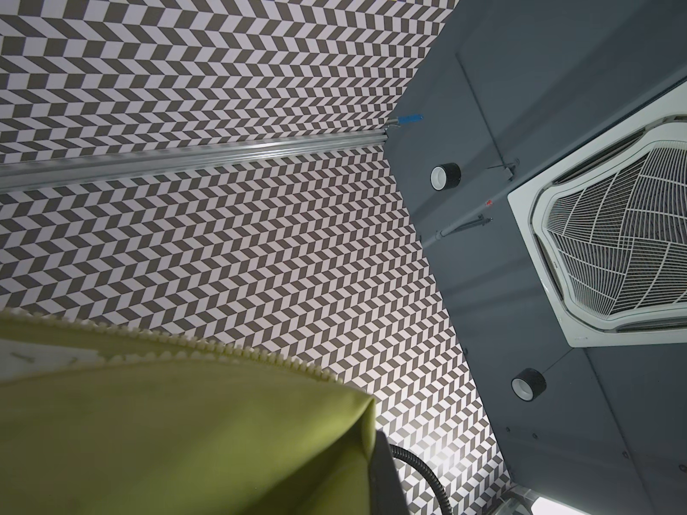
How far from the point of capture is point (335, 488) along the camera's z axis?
70mm

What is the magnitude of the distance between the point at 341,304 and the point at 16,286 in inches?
23.01

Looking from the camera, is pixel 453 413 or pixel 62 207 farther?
pixel 453 413

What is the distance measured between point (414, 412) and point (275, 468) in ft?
2.311

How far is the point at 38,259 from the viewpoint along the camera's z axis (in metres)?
0.520

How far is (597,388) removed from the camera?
1.417m

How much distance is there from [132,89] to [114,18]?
0.103m

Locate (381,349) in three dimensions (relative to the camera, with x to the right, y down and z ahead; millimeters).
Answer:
(97, 216, 701)

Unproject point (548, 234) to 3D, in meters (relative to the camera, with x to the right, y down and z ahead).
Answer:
(0.785, -0.082, 1.079)

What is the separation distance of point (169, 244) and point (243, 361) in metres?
0.596

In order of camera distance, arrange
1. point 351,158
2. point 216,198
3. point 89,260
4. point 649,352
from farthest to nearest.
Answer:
point 649,352 → point 351,158 → point 216,198 → point 89,260

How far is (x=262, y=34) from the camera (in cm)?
47.9

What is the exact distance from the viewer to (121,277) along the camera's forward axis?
1.829ft

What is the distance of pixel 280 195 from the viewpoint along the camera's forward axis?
71.2 centimetres

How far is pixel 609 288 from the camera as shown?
3.213 ft

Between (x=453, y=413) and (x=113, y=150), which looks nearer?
(x=113, y=150)

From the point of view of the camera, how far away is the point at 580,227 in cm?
98.7

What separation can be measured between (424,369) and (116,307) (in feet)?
2.240

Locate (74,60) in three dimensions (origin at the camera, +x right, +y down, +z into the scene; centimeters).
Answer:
(-36.0, -24.5, 41.8)

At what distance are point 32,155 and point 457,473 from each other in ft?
3.483

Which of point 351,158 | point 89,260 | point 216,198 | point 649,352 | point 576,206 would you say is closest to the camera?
point 89,260

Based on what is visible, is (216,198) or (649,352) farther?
(649,352)

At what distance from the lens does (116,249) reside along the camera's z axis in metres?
0.565
